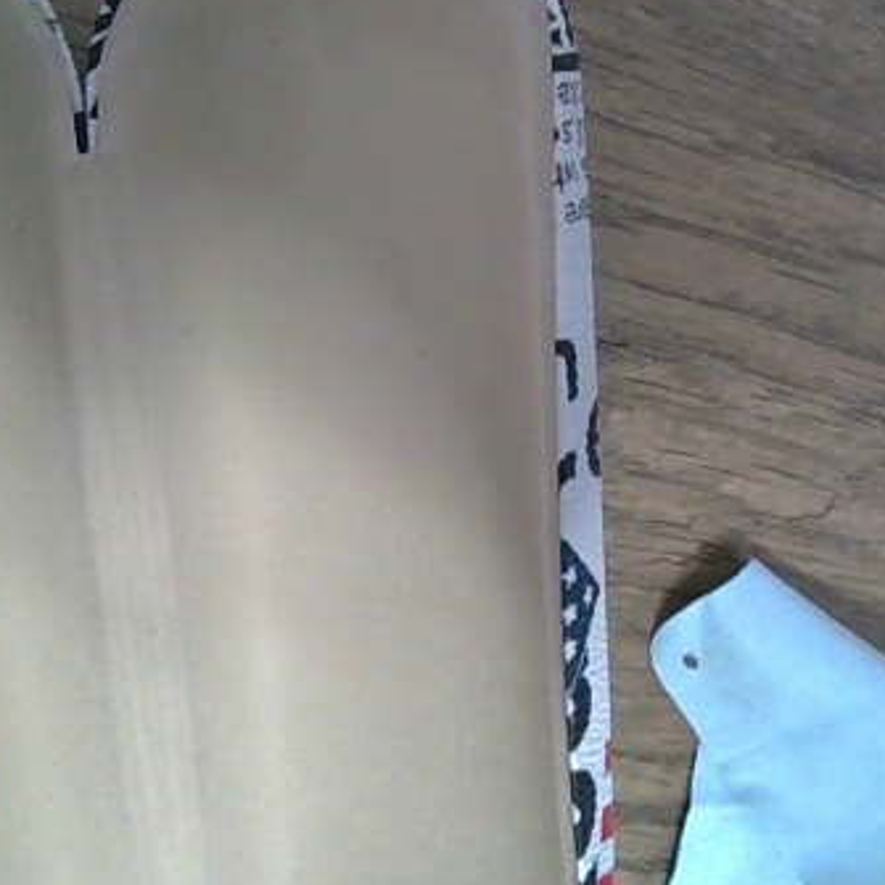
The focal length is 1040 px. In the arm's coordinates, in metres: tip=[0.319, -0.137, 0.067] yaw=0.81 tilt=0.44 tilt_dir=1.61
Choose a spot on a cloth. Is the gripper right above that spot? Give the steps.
Cloth: at (807, 870)
Spot straight below the gripper: (355, 591)
Error right in the picture ≈ 0.087 m
Error up in the picture ≈ -0.071 m
Picture right, in the arm's axes = (cos(yaw), sin(yaw)) = (cos(0.81), sin(0.81)) = (0.689, 0.724)
Picture up, in the arm's axes = (-sin(yaw), cos(yaw)) = (-0.724, 0.689)
Move = error right * picture right + error up * picture up = 0.087 * (0.689, 0.724) + (-0.071) * (-0.724, 0.689) = (0.111, 0.014) m
New position = tip + move = (0.319, -0.137) + (0.111, 0.014) = (0.430, -0.123) m
Length of the move = sqrt(0.111^2 + 0.014^2) = 0.112 m
Lined up (within 0.02 m)? 0.112 >= 0.02, so no
